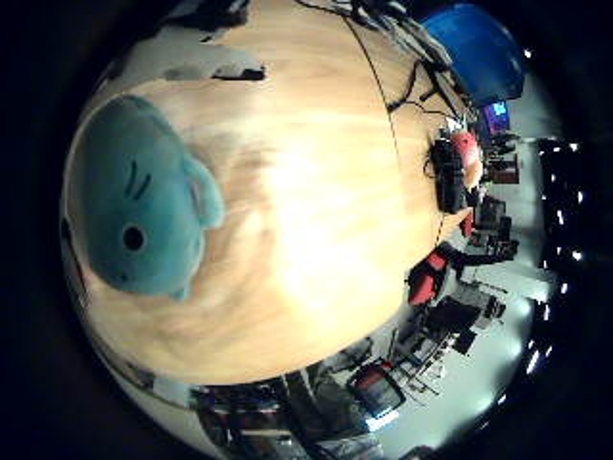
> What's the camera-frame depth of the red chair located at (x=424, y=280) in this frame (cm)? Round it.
The distance between the camera and the red chair located at (x=424, y=280) comes out to 73cm.
